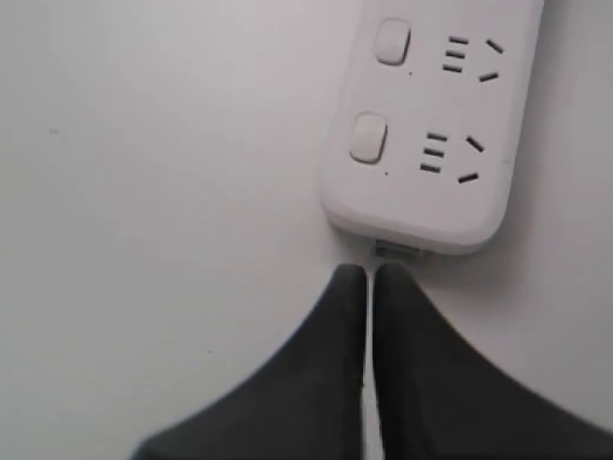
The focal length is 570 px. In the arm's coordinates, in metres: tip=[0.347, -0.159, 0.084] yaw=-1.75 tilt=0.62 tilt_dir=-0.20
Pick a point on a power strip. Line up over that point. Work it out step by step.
Power strip: at (419, 162)
Where the gripper would land: (363, 327)
Gap right in the picture ≈ 0.019 m
Gap up in the picture ≈ 0.057 m
Picture right, in the arm's axes = (cos(yaw), sin(yaw)) = (cos(-1.75), sin(-1.75)) = (-0.178, -0.984)
Picture up, in the arm's axes = (-sin(yaw), cos(yaw)) = (0.984, -0.178)
Move = gap right * picture right + gap up * picture up = 0.019 * (-0.178, -0.984) + 0.057 * (0.984, -0.178) = (0.053, -0.029) m
New position = tip + move = (0.347, -0.159) + (0.053, -0.029) = (0.400, -0.188) m
Length of the move = sqrt(0.053^2 + (-0.029)^2) = 0.060 m
Already lined up (within 0.02 m)? 0.060 >= 0.02, so no
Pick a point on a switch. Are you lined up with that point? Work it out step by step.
Switch: at (370, 127)
Where the gripper would land: (363, 327)
Gap right in the picture ≈ 0.001 m
Gap up in the picture ≈ 0.071 m
Picture right, in the arm's axes = (cos(yaw), sin(yaw)) = (cos(-1.75), sin(-1.75)) = (-0.178, -0.984)
Picture up, in the arm's axes = (-sin(yaw), cos(yaw)) = (0.984, -0.178)
Move = gap right * picture right + gap up * picture up = 0.001 * (-0.178, -0.984) + 0.071 * (0.984, -0.178) = (0.070, -0.014) m
New position = tip + move = (0.347, -0.159) + (0.070, -0.014) = (0.417, -0.173) m
Length of the move = sqrt(0.070^2 + (-0.014)^2) = 0.071 m
Lined up (within 0.02 m)? 0.071 >= 0.02, so no
